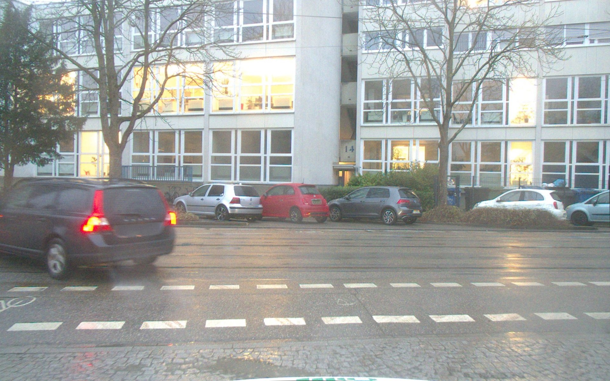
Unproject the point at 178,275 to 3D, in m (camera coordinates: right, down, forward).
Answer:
(-2.21, 1.41, 8.59)

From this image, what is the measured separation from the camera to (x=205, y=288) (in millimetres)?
7930

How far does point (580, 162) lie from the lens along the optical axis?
112 feet

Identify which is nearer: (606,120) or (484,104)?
(606,120)

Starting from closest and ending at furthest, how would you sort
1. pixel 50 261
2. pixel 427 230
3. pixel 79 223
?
1. pixel 79 223
2. pixel 50 261
3. pixel 427 230

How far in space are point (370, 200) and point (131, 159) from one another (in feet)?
56.7

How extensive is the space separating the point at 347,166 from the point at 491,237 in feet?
58.8

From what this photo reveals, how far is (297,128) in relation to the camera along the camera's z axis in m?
27.6

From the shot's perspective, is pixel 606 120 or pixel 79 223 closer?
pixel 79 223

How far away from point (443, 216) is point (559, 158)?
18.2 meters

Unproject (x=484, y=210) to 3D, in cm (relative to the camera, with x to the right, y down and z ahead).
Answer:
(698, 90, 2052)

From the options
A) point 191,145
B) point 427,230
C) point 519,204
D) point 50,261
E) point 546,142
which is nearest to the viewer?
point 50,261

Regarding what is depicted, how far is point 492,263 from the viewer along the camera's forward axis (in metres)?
10.7

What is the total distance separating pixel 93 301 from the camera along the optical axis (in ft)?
23.3

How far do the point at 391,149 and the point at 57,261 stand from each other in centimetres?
2688

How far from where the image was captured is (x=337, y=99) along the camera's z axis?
3420 centimetres

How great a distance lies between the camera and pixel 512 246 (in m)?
13.3

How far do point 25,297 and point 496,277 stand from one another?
7.40m

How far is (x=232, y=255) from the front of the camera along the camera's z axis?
10.8m

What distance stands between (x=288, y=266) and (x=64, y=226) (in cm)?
383

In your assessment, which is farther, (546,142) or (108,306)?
(546,142)

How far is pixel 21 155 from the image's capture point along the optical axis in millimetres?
23115

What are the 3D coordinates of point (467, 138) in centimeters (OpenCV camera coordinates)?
(1012, -301, 3302)
